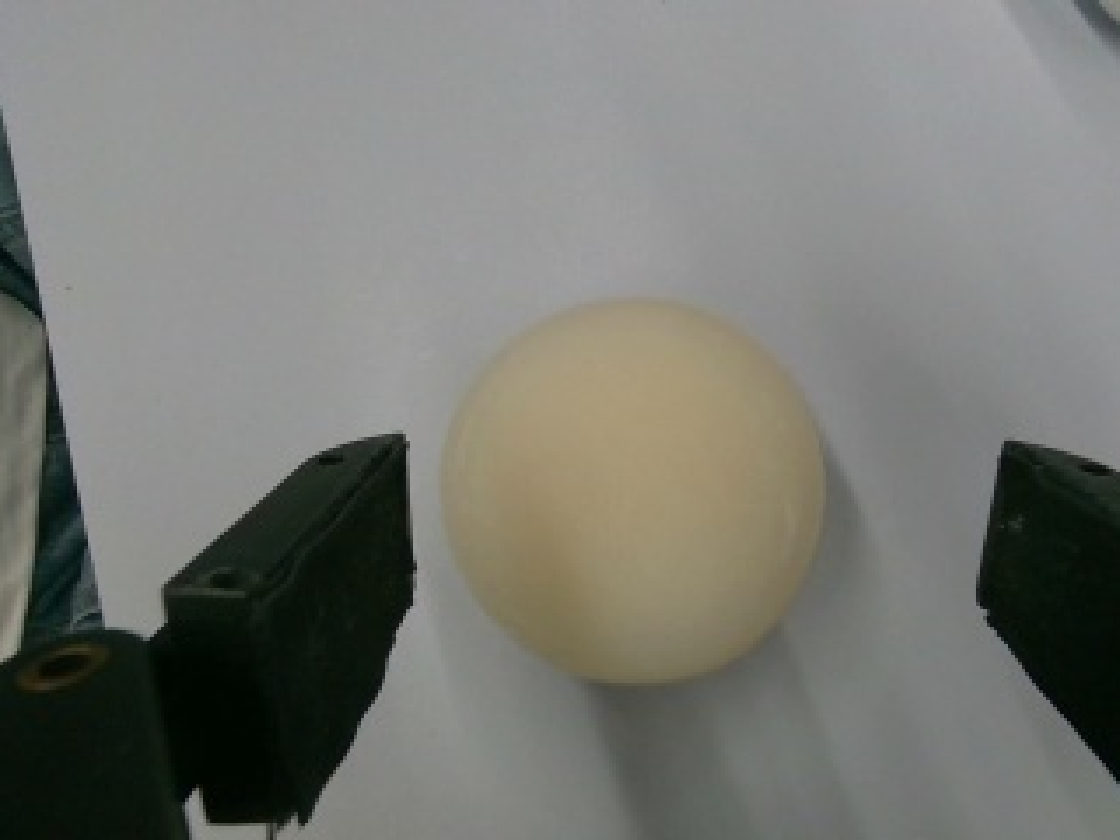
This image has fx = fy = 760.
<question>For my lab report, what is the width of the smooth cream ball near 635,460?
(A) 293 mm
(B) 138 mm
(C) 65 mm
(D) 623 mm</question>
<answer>(C) 65 mm</answer>
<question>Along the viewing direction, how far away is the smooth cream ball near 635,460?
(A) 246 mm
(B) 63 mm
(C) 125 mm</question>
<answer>(C) 125 mm</answer>
